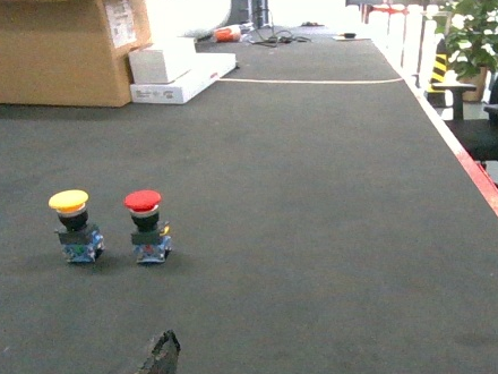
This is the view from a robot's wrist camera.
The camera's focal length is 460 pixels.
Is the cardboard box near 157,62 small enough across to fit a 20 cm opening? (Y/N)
Y

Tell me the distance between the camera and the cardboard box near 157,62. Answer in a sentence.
Seen from the camera, the cardboard box near 157,62 lies at a depth of 110.5 cm.

